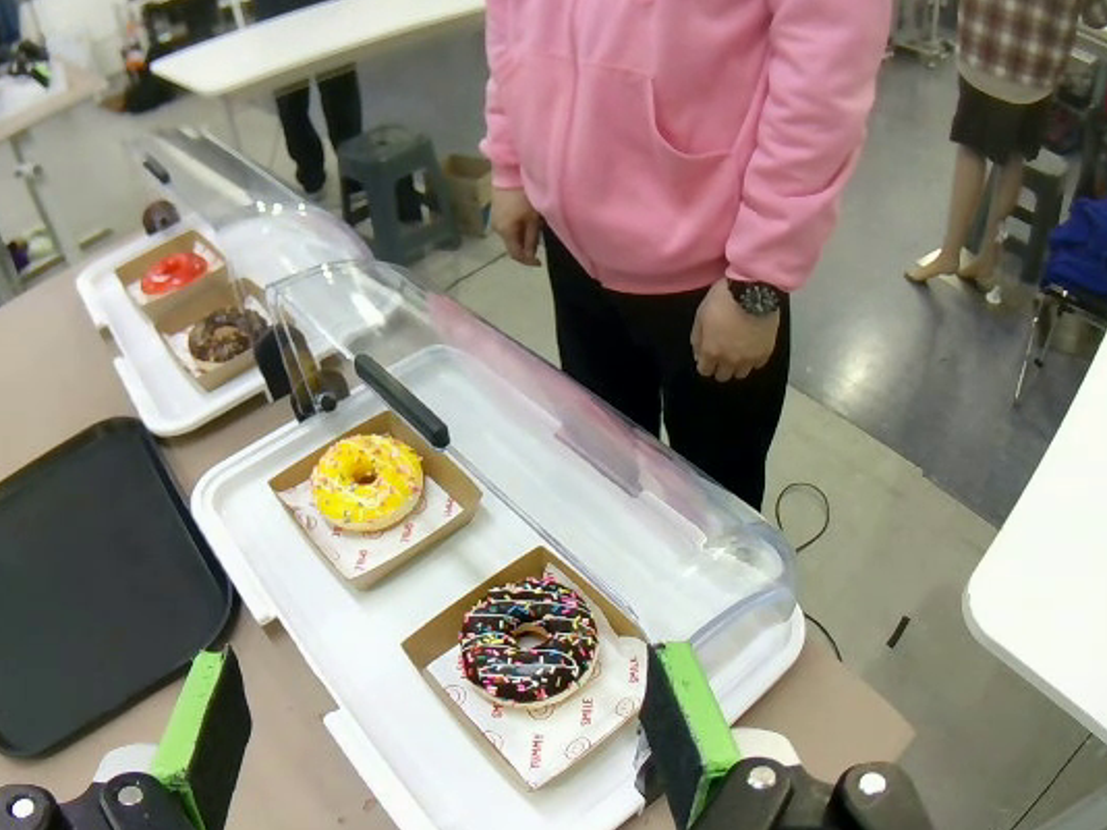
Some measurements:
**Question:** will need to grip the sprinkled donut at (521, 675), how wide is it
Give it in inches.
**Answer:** 3.7

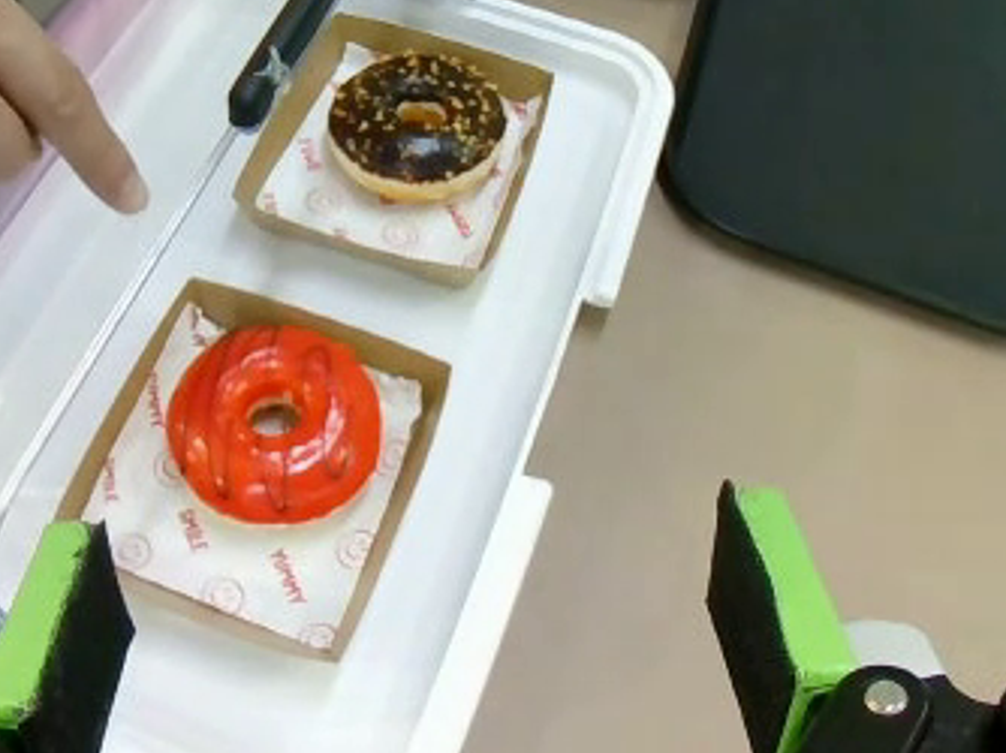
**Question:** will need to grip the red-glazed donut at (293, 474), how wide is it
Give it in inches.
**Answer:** 3.6

